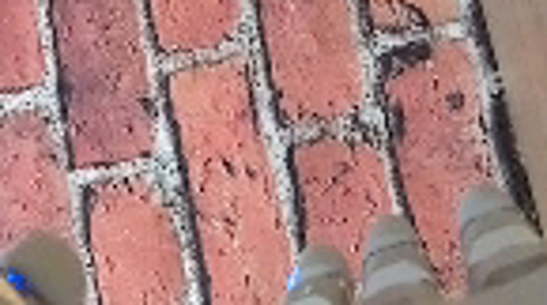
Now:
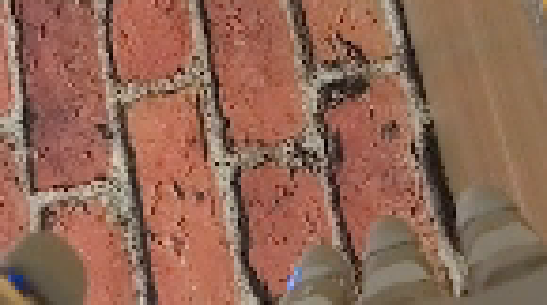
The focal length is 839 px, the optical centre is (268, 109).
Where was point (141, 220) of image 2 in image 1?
[189, 199]
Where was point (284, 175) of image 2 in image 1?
[342, 150]
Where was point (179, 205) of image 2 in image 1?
[229, 183]
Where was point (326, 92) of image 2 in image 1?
[386, 60]
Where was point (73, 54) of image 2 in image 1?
[110, 20]
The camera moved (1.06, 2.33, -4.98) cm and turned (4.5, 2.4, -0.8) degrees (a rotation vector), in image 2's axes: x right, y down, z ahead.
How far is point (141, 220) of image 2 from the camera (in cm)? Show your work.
Same point in image 1: (189, 199)
Lens distortion: small, but non-square pixels can throw off triangulation
Depth by eye ≈ 56.5 cm
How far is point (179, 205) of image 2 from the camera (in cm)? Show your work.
Same point in image 1: (229, 183)
Lens distortion: small, but non-square pixels can throw off triangulation
Depth by eye ≈ 56.5 cm
